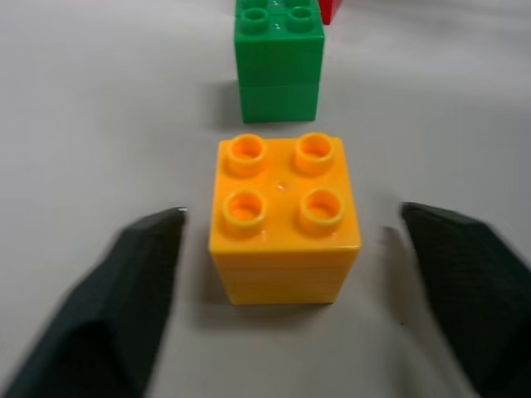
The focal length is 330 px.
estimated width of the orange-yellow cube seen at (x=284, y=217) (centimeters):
3.4
